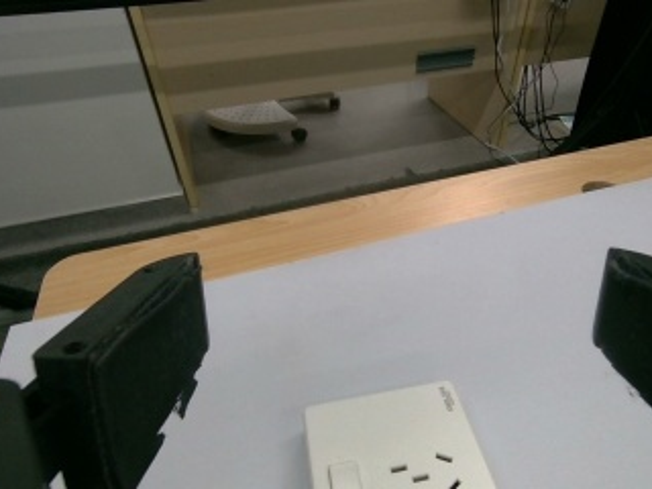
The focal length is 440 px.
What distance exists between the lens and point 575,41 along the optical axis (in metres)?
1.493

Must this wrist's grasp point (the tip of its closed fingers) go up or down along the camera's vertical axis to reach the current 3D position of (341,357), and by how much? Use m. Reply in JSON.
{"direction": "down", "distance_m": 0.068}

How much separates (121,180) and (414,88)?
149.4cm

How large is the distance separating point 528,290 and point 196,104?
123.7cm

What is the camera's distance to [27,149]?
1.275m

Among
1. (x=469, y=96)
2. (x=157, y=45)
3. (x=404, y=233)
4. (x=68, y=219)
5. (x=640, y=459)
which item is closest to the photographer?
(x=640, y=459)

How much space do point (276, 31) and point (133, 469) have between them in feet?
4.463

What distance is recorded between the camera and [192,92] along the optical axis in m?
1.321

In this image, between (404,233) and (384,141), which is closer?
(404,233)

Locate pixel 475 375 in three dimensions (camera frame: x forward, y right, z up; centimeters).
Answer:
(27.7, 9.6, -8.4)

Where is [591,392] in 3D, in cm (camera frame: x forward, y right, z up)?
(26.3, 16.5, -9.2)

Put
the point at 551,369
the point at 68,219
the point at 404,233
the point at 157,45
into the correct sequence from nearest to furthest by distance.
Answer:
the point at 551,369, the point at 404,233, the point at 157,45, the point at 68,219

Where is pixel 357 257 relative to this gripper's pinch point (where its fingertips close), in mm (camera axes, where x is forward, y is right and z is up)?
(254, 10, -3)

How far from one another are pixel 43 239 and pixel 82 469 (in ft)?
5.174

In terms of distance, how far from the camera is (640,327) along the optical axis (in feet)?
0.251

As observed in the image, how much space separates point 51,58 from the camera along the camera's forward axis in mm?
1155

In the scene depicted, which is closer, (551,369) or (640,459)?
(640,459)

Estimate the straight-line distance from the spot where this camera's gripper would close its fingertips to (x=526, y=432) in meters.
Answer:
0.195

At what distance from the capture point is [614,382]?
266 mm

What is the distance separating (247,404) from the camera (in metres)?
0.271

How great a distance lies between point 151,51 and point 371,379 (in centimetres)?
121.7

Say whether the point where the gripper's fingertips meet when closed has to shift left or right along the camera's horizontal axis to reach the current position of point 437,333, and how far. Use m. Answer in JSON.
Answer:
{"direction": "right", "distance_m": 0.061}

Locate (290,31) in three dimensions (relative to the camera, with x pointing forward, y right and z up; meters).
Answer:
(1.273, -0.100, 0.610)

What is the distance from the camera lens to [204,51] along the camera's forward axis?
1254 millimetres

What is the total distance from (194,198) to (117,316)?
146.1 centimetres

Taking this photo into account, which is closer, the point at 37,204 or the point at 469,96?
the point at 37,204

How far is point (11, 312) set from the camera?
3.947 ft
